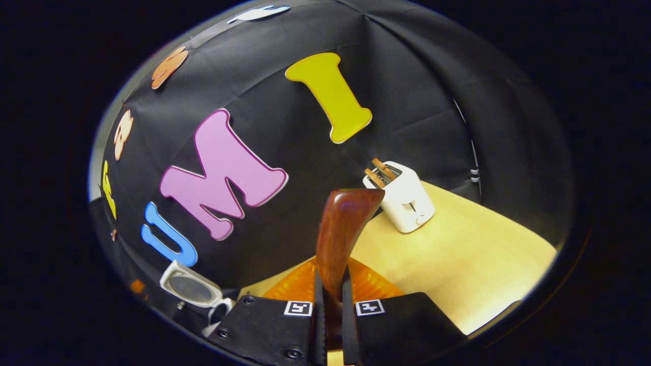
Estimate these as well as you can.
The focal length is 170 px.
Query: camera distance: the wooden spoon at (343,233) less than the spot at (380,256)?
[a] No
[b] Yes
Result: b
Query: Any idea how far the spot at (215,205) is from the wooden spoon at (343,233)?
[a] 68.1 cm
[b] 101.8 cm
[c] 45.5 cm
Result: c
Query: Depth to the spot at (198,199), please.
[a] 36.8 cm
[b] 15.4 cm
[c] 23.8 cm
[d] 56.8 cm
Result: a
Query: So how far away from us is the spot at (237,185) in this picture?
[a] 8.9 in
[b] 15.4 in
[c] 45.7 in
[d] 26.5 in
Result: b
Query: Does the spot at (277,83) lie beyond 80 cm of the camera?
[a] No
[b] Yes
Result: a
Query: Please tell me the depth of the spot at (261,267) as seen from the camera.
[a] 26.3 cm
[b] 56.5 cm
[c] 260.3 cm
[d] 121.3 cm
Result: b
